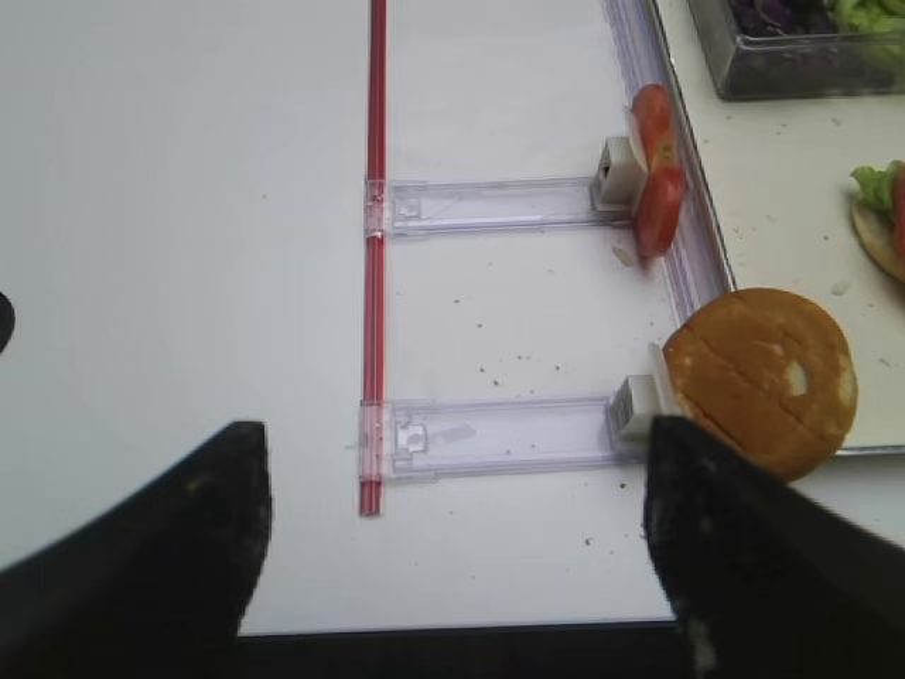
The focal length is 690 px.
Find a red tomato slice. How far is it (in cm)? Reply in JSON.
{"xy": [665, 190], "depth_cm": 34.0}
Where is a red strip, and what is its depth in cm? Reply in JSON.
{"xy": [372, 488], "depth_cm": 32.7}
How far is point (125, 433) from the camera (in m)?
0.343
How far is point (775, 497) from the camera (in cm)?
8.8
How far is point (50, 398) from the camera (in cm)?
35.2
